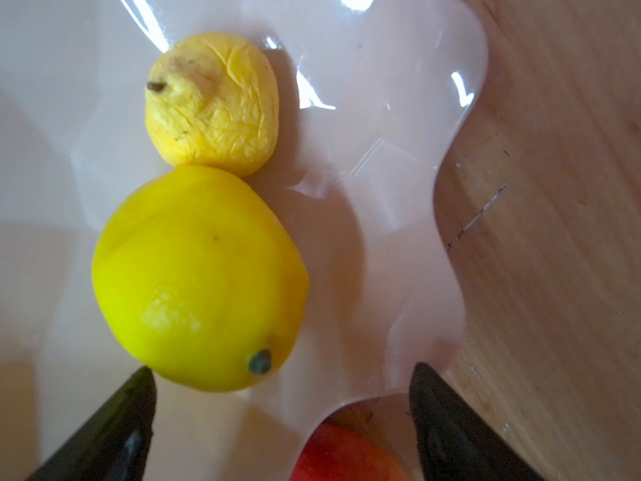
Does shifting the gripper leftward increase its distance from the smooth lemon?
No.
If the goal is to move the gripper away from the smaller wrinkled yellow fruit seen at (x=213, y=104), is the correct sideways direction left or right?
Right.
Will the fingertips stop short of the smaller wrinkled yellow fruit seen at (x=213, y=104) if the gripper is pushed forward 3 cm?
Yes.
